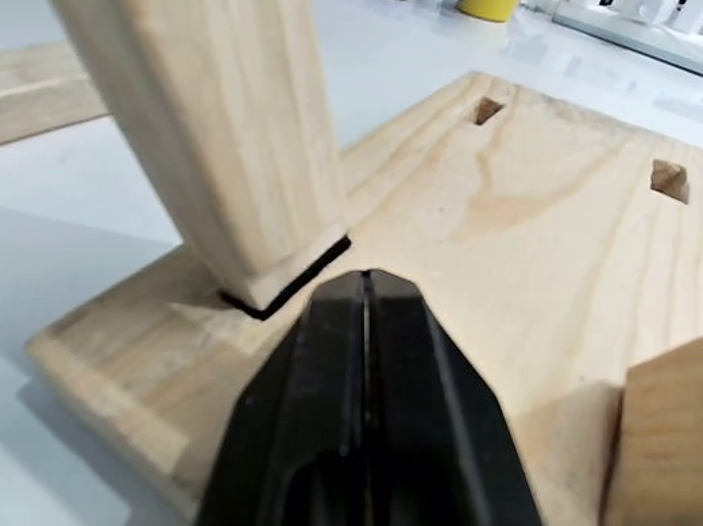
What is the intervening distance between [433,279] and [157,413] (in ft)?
0.243

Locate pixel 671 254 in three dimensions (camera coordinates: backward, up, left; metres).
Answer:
(-0.135, 0.003, -0.105)

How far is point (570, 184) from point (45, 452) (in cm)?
17.9

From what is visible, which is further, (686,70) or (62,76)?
(686,70)

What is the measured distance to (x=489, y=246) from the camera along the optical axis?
127 mm

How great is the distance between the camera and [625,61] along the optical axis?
43.3cm

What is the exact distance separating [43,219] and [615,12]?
0.647 meters

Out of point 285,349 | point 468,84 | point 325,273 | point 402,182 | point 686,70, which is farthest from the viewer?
point 686,70

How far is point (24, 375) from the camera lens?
0.093 metres

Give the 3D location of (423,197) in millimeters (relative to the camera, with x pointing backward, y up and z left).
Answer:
(-141, 23, -25)

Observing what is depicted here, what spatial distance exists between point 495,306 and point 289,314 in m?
0.055

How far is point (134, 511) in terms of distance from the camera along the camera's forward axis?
8.0cm

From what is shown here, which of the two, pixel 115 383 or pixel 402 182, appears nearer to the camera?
pixel 115 383

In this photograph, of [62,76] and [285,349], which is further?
[62,76]

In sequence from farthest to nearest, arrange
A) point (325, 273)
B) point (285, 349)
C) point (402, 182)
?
point (402, 182), point (325, 273), point (285, 349)

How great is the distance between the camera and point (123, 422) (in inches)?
3.03

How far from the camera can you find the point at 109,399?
79 millimetres

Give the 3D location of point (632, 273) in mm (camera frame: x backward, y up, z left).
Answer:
(-127, -3, -87)

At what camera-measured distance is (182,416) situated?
0.079 metres

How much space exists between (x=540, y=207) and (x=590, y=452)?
8.6cm

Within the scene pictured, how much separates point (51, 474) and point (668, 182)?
0.791 feet

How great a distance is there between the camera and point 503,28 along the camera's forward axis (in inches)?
17.24

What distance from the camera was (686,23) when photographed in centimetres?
49.9
